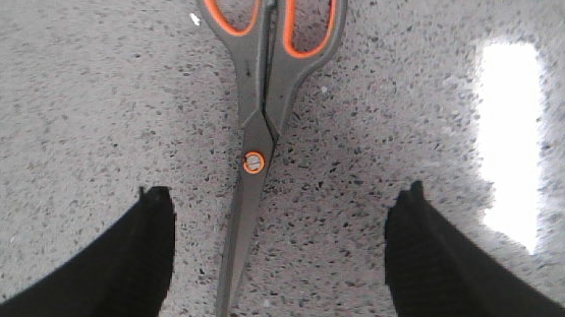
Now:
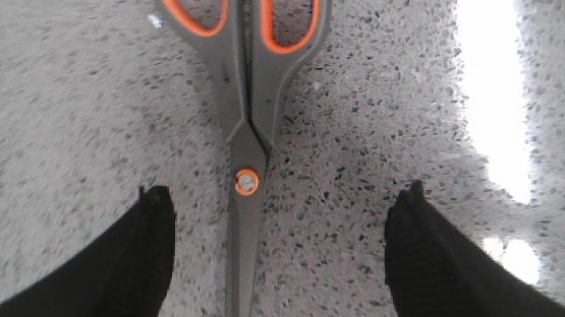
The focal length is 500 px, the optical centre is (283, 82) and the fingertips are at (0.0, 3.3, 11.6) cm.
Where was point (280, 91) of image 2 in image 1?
[292, 89]
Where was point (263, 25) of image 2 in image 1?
[284, 32]
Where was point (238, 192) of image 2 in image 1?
[245, 170]
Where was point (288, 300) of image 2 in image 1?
[275, 271]
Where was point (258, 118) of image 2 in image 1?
[270, 109]
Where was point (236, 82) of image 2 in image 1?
[256, 77]
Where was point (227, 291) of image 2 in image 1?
[224, 257]
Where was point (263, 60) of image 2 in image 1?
[281, 61]
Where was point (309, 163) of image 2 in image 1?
[310, 154]
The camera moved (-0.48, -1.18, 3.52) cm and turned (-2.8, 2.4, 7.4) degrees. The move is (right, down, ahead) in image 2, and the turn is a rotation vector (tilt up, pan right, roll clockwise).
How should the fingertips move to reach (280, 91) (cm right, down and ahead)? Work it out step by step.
Same point in image 1: (292, 89)
Lens distortion: small
With the camera's turn undone = (292, 89) rotated by (2.8, -2.4, -7.4) degrees = (270, 65)
Shift in y = 65 - 91 = -26 px
Pixels from centre = 65 - 82 = -17 px
Depth = (focal length * move down - pixels from centre * move ahead) / shift = (500 * (-1.18) - (-17) * 3.52) / (-26) = (-590 - (-59.84)) / (-26) = -530.16 / (-26) = 20.4 cm
Right of the camera = (x - centre x) * depth / focal length = (280 - 283) * 20.4 / 500 = -0.1 cm
Down from the camera = (y - centre y) * depth / focal length = (91 - 82) * 20.4 / 500 = 0.4 cm
Offset = (right, down, depth) - fingertips = (-0.1, 0.4, 20.4) - (0.0, 3.3, 11.6) = (-0.1, -2.9, 8.8) cm
Between the fingers? no
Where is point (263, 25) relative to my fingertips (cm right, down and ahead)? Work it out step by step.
Same point in image 1: (284, 32)
Lens distortion: small, but the parallax is too slight for a reliable depth
Depth ~ 20.7 cm
Right of the camera = (x - centre x) * depth / focal length = (263 - 283) * 20.7 / 500 = -0.8 cm
Down from the camera = (y - centre y) * depth / focal length = (25 - 82) * 20.7 / 500 = -2.4 cm
Offset = (right, down, depth) - fingertips = (-0.8, -2.4, 20.7) - (0.0, 3.3, 11.6) = (-0.8, -5.7, 9.1) cm
Between the fingers? no
